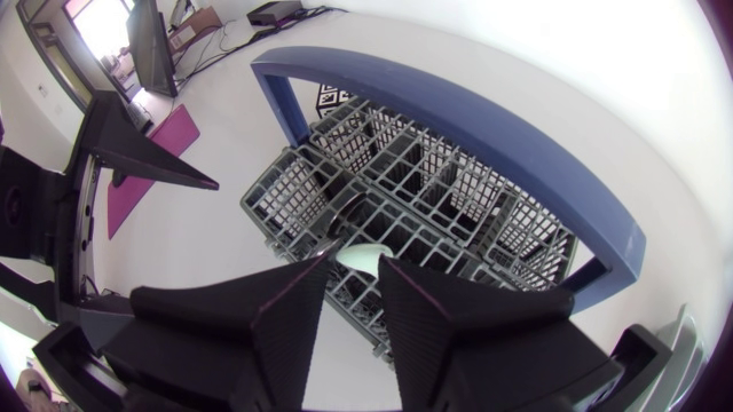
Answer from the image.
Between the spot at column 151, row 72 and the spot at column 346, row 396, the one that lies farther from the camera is the spot at column 151, row 72.
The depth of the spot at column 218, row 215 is 34.7 centimetres.
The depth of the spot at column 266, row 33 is 68.6 centimetres.
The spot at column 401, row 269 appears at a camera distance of 8.3 centimetres.
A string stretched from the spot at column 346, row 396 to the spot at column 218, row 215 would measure 29.6 centimetres.
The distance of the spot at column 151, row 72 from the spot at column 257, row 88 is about 57.2 centimetres.
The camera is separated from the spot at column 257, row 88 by 50.8 centimetres.
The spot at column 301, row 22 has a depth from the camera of 68.7 centimetres.
